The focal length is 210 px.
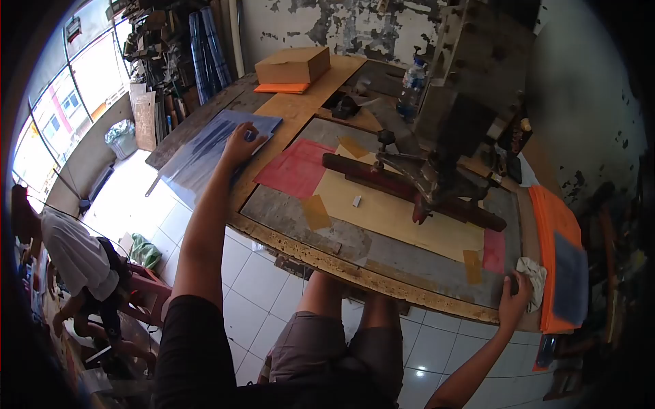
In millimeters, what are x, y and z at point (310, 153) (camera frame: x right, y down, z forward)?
(-62, -132, 551)

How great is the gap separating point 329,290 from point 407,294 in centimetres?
34.9

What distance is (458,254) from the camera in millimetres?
413

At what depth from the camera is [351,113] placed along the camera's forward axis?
0.660 meters

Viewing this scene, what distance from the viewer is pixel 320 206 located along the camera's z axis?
468 millimetres

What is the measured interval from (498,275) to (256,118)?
0.847 m

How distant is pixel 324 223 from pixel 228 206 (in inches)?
8.87

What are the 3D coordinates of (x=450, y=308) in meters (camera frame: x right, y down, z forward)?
(0.248, 0.224, 0.353)

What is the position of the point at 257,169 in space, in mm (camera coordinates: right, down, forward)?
(-200, -89, 523)

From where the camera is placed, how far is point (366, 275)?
0.392 metres

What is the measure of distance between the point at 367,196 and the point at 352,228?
8.8 cm

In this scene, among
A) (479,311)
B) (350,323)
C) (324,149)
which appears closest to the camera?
(479,311)

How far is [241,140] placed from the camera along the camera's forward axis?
1.583ft

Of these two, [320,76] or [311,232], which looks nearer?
[311,232]

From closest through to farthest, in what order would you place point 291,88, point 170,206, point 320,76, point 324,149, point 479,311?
point 479,311
point 324,149
point 291,88
point 320,76
point 170,206

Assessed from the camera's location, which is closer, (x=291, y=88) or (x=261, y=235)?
(x=261, y=235)

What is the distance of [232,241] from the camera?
1333mm

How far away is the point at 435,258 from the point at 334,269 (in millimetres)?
220

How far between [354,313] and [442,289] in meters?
0.909

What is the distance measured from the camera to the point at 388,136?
365mm

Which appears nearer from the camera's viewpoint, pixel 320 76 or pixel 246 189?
pixel 246 189

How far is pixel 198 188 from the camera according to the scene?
481 millimetres

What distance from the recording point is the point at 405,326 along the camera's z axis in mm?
1069
